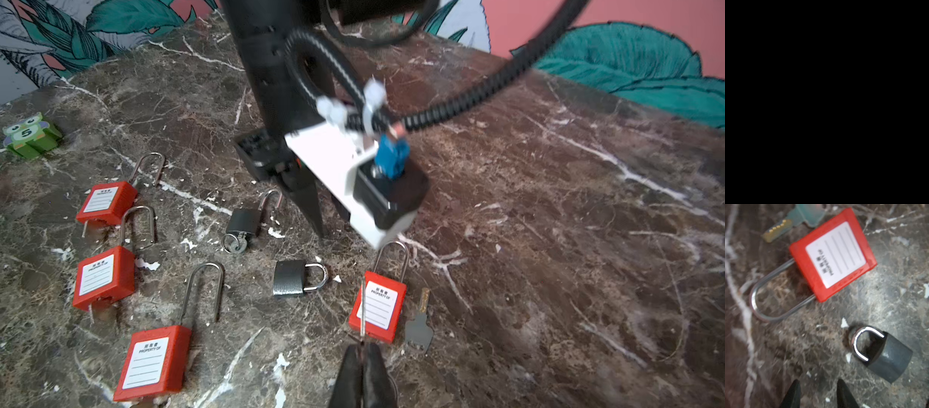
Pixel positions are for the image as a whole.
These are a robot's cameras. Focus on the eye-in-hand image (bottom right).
Prompt: Euclidean distance, fingertips → the key at x=795, y=219? Tell me briefly.
Response: Measured at the fingertips, my distance to the key at x=795, y=219 is 115mm.

